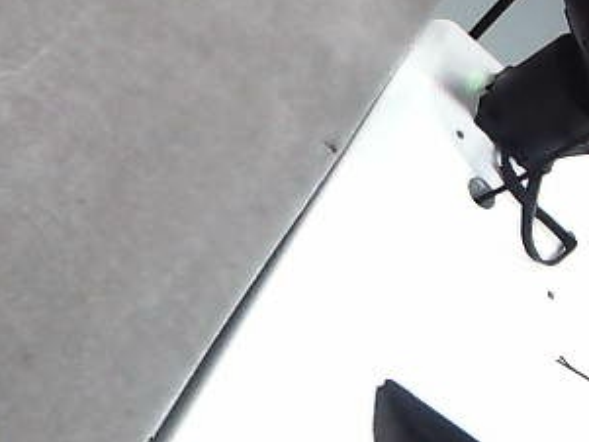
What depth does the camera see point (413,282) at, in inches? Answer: Around 19 inches.
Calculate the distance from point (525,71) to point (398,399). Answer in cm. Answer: My estimate is 46 centimeters.
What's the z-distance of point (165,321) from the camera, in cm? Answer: Maybe 39 centimeters.
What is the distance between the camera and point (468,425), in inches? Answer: Roughly 19 inches.
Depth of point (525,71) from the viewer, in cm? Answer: Point (525,71) sits about 54 centimeters away.
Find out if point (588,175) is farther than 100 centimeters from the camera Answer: Nope.
